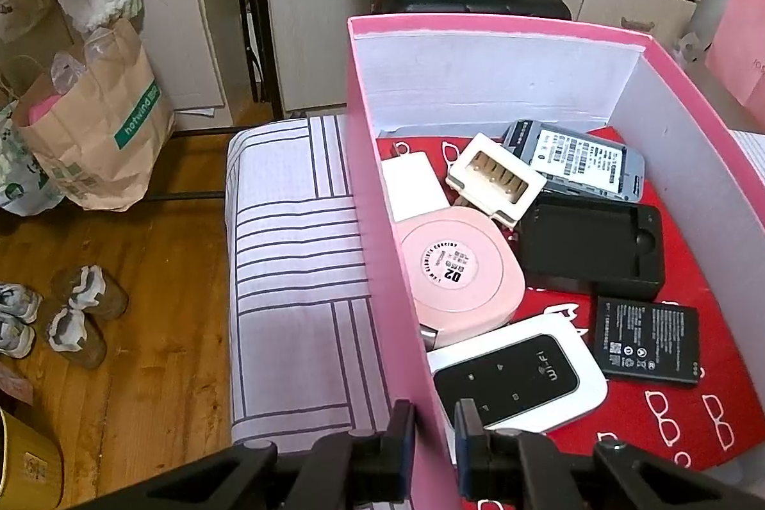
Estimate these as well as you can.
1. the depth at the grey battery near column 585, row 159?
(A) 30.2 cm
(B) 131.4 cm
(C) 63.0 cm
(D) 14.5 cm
(A)
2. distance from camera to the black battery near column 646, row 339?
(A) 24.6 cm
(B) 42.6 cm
(A)
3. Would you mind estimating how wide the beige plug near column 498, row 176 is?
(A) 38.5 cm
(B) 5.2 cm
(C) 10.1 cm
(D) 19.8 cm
(B)
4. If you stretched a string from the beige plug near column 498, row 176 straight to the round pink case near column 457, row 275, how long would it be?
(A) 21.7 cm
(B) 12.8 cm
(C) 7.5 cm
(C)
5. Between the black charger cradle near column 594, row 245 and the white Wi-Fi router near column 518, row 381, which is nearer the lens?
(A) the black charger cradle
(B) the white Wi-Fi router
(B)
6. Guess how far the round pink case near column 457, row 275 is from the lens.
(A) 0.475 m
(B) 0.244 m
(B)
